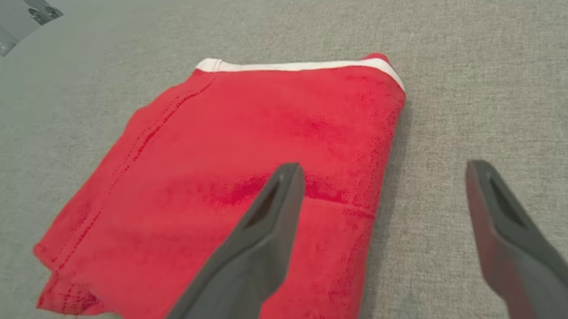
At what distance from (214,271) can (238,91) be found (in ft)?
0.571

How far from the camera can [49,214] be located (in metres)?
0.330

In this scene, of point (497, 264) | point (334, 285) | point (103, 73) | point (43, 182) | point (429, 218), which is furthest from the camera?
point (103, 73)

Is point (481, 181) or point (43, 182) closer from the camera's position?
point (481, 181)

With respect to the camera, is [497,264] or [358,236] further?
[358,236]

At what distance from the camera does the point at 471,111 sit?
20.1cm

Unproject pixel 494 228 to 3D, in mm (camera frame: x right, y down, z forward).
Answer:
(43, 15, 78)

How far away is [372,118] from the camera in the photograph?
192mm

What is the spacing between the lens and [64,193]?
335 millimetres

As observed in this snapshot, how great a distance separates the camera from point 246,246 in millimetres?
80

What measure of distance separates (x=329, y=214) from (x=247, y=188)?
0.139ft

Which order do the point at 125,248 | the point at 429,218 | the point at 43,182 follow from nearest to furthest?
1. the point at 429,218
2. the point at 125,248
3. the point at 43,182

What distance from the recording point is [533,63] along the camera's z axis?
0.651ft

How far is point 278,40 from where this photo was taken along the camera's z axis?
0.316m

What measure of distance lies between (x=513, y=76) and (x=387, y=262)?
0.121 metres

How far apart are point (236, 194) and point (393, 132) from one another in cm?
8.1

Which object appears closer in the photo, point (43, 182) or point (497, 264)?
point (497, 264)

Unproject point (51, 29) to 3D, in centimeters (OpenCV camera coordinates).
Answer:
(-29.6, -17.0, 57.8)

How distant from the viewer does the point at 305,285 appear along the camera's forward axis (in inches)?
6.47

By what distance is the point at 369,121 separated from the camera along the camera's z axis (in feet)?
0.626

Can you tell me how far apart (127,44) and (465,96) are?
34.4cm

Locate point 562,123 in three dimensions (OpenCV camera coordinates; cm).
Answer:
(13.4, -1.7, 17.4)

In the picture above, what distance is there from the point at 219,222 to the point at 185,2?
12.51 inches
